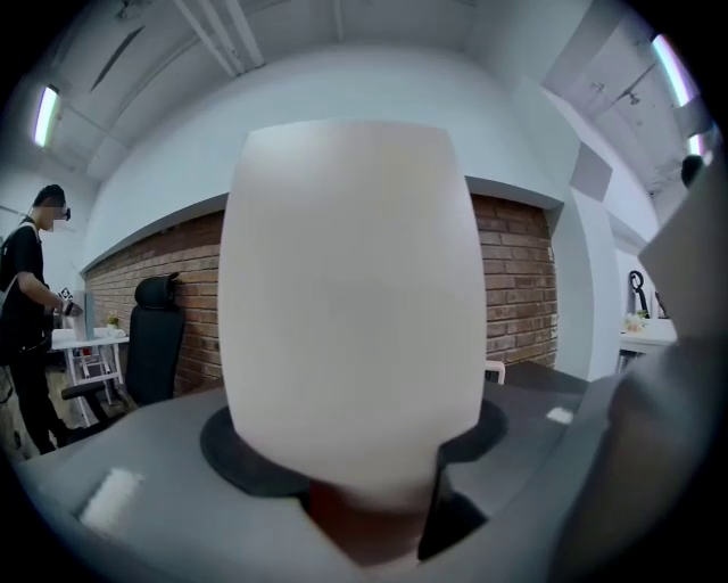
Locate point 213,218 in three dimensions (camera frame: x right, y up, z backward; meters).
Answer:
(-0.688, 0.327, -0.608)

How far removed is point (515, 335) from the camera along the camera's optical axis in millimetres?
534

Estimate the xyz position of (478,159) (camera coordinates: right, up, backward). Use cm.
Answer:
(41.1, 45.9, -45.5)

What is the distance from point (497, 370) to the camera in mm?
385

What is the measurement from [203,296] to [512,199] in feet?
4.506

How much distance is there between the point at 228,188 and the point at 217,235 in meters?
0.236

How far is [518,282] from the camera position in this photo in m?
0.549

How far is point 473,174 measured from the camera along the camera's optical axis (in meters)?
0.449

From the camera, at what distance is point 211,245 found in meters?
0.603

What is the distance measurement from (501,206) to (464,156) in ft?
0.939

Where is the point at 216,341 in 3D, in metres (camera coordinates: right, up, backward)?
(-0.604, -0.216, -0.568)

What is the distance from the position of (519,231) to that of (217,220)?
52.36 inches

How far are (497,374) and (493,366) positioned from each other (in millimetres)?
26

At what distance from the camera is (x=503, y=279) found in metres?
0.553

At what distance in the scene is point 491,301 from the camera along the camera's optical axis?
0.549 meters

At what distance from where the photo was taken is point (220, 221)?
0.607m

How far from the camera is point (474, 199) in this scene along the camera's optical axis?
1.891ft
